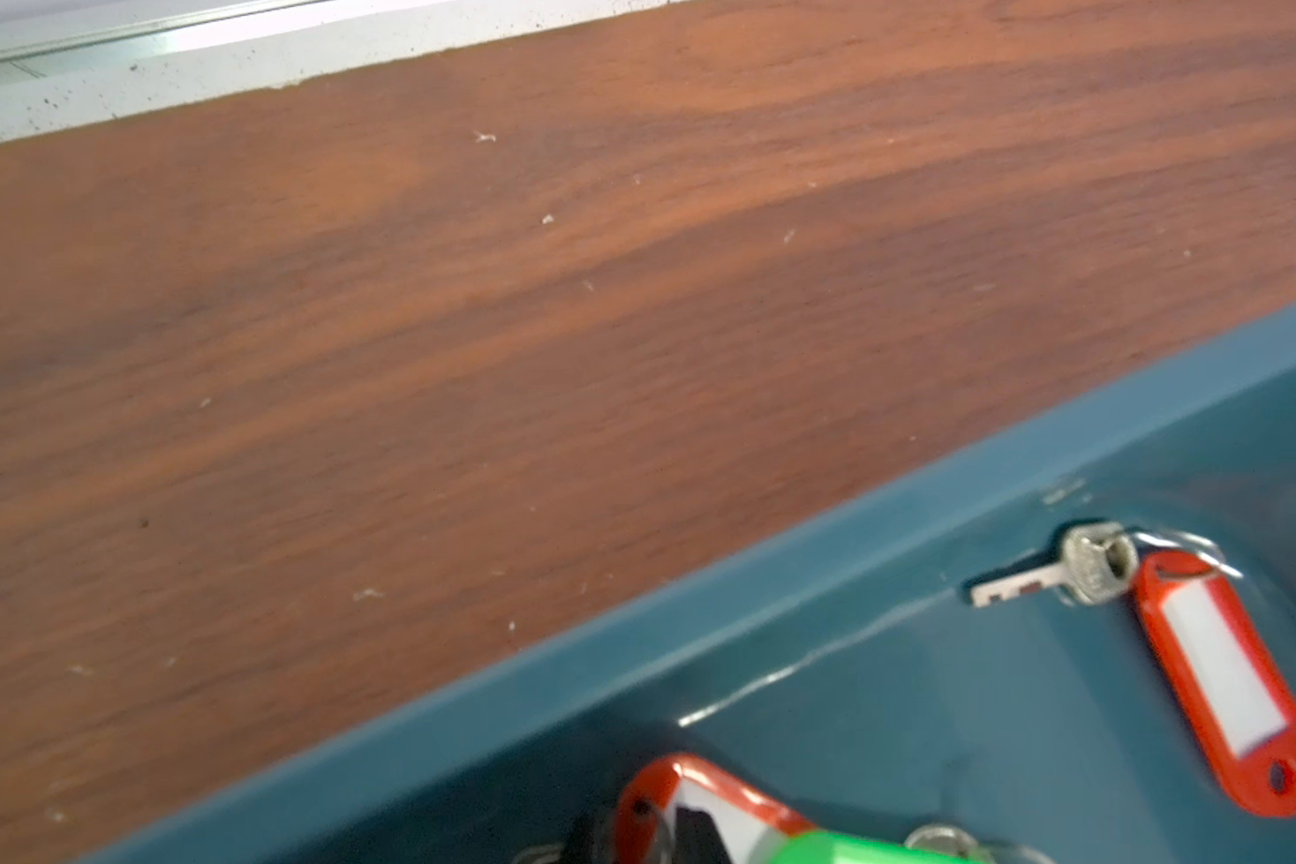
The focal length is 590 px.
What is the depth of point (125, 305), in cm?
12.0
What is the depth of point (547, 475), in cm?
11.9
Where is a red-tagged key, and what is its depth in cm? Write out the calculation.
Position in the image: (1250, 725)
Endpoints: (1181, 705), (1271, 658)
Size in pixels = √((1271 - 1181)² + (705 - 658)²) = 102 px
Real size ≈ 1.9 cm
Distance = focal length · real size / size in pixels = 590 · 1.9 / 102 = 11.0 cm
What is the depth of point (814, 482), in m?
0.122
